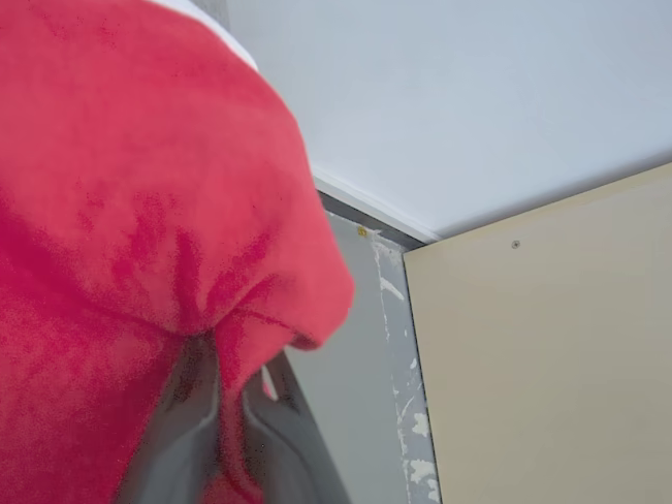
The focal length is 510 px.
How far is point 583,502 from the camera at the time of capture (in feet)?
2.31

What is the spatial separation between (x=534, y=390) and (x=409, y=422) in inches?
7.62

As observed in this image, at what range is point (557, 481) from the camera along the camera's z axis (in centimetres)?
73.1

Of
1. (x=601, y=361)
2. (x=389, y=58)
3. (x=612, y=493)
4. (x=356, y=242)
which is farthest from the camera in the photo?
(x=356, y=242)

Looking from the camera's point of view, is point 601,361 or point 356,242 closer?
point 601,361

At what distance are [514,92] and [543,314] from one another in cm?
35.4

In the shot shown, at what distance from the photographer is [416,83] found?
63.1cm

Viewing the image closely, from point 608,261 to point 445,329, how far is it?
0.27 meters

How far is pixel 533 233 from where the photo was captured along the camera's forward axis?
908 millimetres

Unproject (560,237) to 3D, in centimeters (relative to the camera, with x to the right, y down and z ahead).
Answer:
(35.4, -2.0, 87.7)

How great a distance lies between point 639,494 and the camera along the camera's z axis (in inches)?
26.48

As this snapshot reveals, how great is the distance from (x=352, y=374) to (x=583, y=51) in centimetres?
48.2

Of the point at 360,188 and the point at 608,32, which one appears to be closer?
the point at 608,32

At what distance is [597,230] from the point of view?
847 mm

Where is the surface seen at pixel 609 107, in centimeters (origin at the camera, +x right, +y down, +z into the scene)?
(34.4, -17.9, 72.6)

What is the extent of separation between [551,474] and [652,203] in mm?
417

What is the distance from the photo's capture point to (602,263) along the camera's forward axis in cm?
82.1

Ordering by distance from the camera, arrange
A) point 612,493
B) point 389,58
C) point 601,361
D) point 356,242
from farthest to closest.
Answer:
point 356,242 > point 601,361 > point 612,493 > point 389,58

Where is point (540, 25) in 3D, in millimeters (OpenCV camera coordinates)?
(205, -228, 582)

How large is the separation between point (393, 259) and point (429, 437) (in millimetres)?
332

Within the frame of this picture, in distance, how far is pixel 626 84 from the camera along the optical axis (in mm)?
687

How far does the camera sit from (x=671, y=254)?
0.77m
